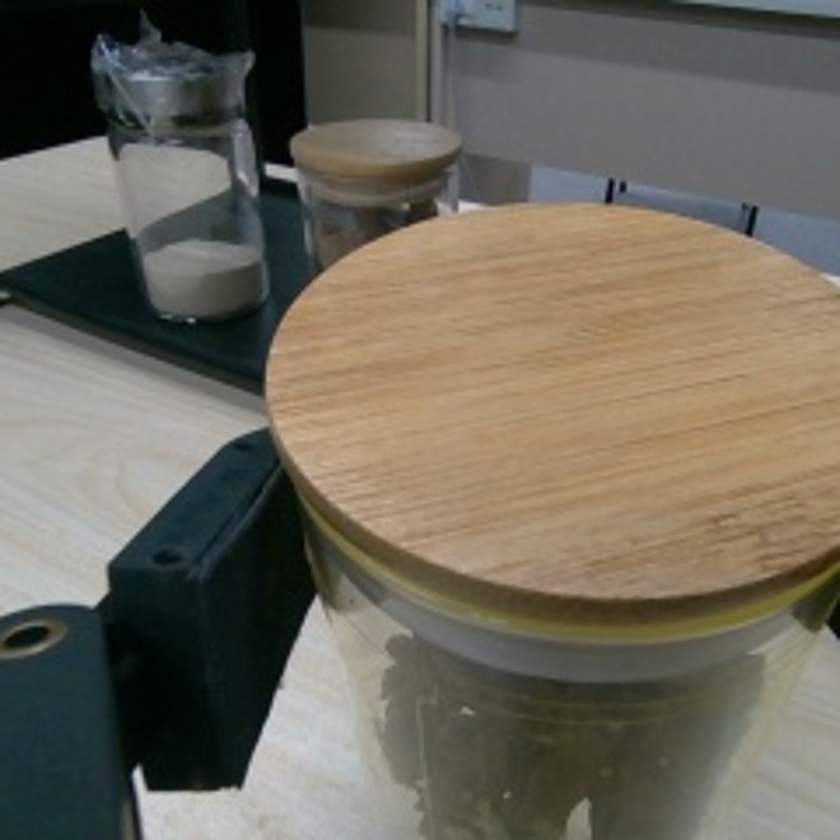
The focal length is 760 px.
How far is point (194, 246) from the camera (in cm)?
33.0
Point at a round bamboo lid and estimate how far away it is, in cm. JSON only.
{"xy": [593, 407], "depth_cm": 6.4}
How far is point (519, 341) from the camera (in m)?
0.07
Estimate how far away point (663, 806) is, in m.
0.08
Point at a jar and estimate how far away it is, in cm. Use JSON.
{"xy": [372, 166], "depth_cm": 27.5}
